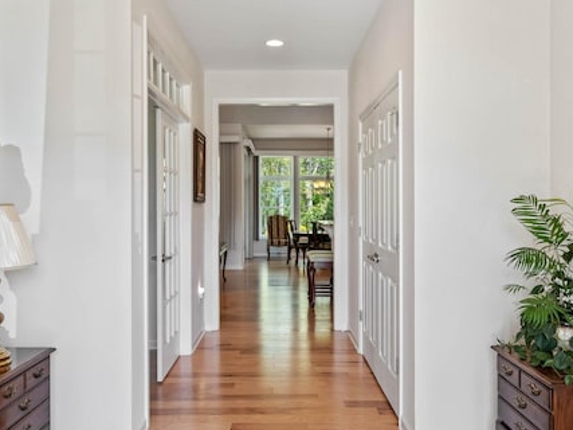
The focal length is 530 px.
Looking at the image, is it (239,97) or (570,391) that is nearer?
(570,391)

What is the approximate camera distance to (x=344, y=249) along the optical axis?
537 cm

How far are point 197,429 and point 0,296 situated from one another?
4.21 ft

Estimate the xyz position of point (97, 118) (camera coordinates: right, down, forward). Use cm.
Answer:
(-95, -48, 271)

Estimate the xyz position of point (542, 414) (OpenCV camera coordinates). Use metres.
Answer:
(1.04, 0.81, 2.16)

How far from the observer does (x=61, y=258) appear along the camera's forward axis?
2.73 meters

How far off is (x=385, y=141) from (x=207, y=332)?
9.24ft

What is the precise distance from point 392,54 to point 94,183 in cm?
188

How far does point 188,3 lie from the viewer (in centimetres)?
361

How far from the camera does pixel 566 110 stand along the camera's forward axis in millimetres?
2540

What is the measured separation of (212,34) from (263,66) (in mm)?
1002

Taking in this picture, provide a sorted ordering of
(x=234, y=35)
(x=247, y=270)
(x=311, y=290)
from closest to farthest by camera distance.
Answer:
1. (x=234, y=35)
2. (x=311, y=290)
3. (x=247, y=270)

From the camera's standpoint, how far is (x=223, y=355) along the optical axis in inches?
179

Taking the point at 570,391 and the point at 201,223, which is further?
the point at 201,223

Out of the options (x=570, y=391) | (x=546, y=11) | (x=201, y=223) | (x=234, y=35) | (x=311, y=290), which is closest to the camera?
(x=570, y=391)

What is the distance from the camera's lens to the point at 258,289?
794cm

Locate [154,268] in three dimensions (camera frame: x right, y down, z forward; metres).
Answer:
(-0.97, 0.39, 3.99)

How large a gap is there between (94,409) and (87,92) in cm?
160

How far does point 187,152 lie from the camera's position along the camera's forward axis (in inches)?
179

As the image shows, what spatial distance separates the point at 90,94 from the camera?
2.70 metres

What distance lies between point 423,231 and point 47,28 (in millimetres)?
2162

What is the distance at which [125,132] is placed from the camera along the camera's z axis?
270 centimetres

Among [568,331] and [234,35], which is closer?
[568,331]
